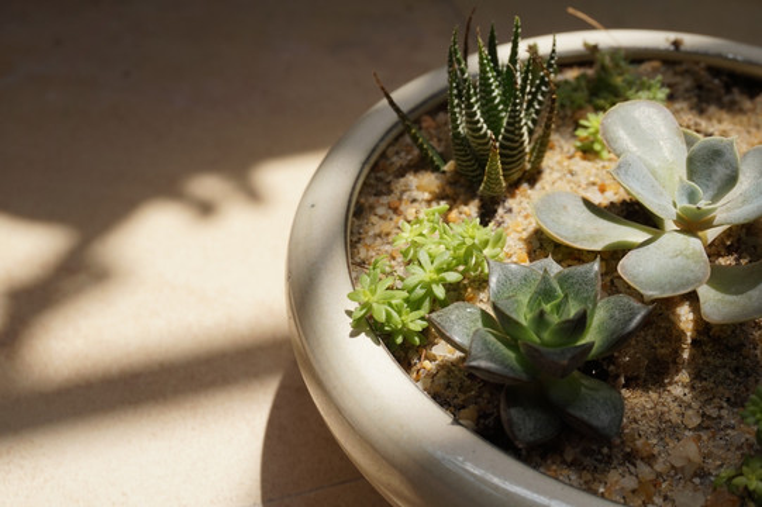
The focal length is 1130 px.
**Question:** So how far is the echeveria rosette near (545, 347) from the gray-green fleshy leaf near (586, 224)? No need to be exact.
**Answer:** Around 6 centimeters.

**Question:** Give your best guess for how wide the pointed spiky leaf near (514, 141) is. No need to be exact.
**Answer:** 1 centimeter wide.

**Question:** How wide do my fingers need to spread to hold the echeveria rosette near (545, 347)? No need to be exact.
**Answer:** About 7 centimeters.

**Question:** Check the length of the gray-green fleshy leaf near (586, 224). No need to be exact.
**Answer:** close to 4 centimeters

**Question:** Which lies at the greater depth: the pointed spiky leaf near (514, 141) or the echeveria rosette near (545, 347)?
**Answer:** The pointed spiky leaf.

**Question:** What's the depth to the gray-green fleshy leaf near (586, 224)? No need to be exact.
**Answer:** It's about 39 centimeters away.

